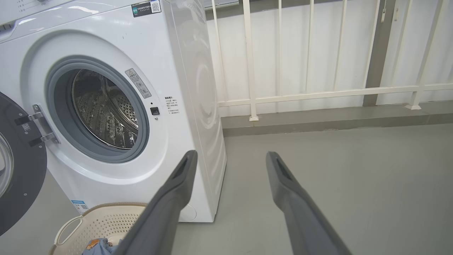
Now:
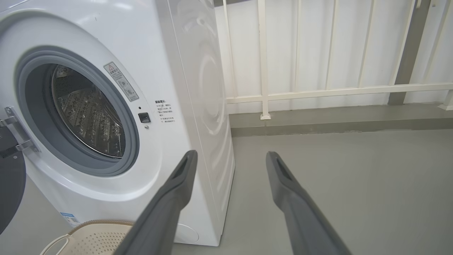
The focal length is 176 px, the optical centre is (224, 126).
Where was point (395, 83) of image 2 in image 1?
[366, 86]
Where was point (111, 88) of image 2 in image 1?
[129, 87]
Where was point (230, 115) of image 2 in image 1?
[222, 118]
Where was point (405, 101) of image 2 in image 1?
[377, 103]
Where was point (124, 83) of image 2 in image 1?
[140, 84]
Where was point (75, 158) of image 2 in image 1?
[91, 148]
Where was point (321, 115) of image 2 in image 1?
[303, 116]
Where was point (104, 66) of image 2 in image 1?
[125, 71]
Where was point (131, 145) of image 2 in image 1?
[143, 133]
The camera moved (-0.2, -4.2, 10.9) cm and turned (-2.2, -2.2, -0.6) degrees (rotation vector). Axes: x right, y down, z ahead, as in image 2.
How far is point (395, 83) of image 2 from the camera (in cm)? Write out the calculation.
In image 1: (366, 86)
Lens distortion: too large to triangulate
Estimated depth ~ 96.1 cm
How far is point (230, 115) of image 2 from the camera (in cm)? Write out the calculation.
In image 1: (222, 118)
Lens distortion: small
Without the rotation = (222, 118) rotated by (2.2, 2.2, 0.6) degrees = (229, 111)
Disparity in y = 111 - 115 = -4 px, too small to triangulate
Estimated depth ~ 122.5 cm
